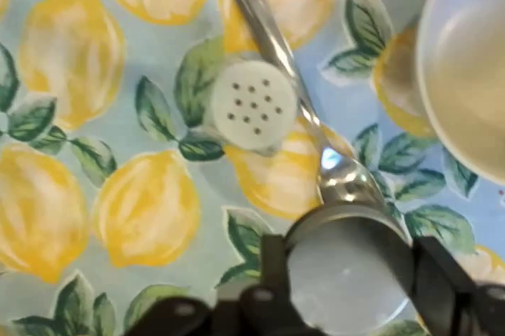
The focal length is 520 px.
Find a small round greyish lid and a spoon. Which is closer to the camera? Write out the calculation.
Small round greyish lid: pixel (253, 95), depth: about 23.7 cm
Spoon: pixel (349, 186), depth: about 33.1 cm
Depths: 23.7 < 33.1
Closer: small round greyish lid
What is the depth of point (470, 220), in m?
0.359
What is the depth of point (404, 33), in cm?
33.7
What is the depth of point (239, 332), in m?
0.119
